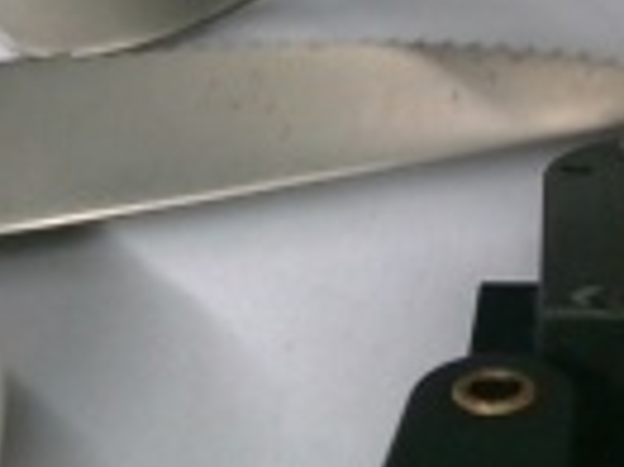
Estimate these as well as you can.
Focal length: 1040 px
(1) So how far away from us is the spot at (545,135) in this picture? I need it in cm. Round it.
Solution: 11 cm
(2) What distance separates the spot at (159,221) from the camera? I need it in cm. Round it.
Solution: 12 cm
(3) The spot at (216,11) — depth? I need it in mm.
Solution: 120 mm
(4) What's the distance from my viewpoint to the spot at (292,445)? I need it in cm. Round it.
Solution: 11 cm
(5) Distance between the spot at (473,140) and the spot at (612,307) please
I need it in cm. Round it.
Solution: 4 cm
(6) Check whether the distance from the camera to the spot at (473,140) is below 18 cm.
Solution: Yep
